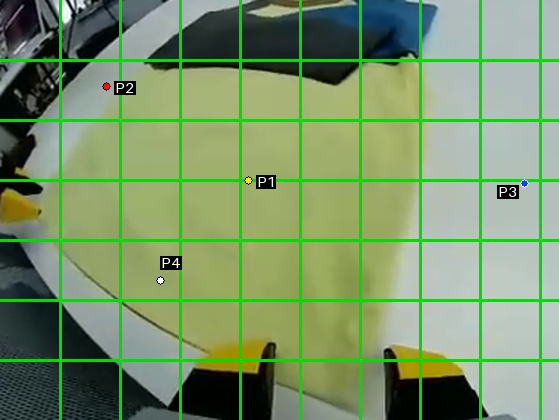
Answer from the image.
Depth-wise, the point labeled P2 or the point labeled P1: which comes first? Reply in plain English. The point labeled P1 is nearer.
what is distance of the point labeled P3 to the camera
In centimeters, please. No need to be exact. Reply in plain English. Roughly 13 centimetres from the viewpoint.
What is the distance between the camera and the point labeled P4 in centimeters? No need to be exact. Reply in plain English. Close to 17 centimetres.
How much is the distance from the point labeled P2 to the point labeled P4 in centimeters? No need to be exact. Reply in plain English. 38 centimetres
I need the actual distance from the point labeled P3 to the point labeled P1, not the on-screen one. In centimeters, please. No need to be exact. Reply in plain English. Approximately 17 centimetres.
